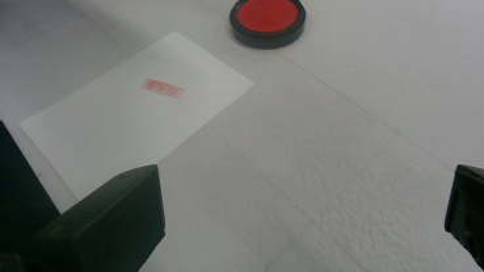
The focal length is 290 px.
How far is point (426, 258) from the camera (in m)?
0.163
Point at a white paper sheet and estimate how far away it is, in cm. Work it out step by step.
Pixel: (114, 128)
Edge pixels: (52, 164), (222, 63)
Size in the image = √((222 - 52)² + (164 - 63)²) = 198 px
Real size ≈ 14.7 cm
Distance from the camera = focal length × real size / size in the image = 290 × 14.7 / 198 = 21.5 cm
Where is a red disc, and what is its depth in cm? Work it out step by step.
Pixel: (265, 16)
Edge pixels: (238, 16), (297, 16)
Size in the image = 297 - 238 = 59 px
Real size ≈ 5.3 cm
Distance from the camera = focal length × real size / size in the image = 290 × 5.3 / 59 = 26.1 cm
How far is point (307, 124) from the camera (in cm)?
21.1
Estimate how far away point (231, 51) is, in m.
0.251
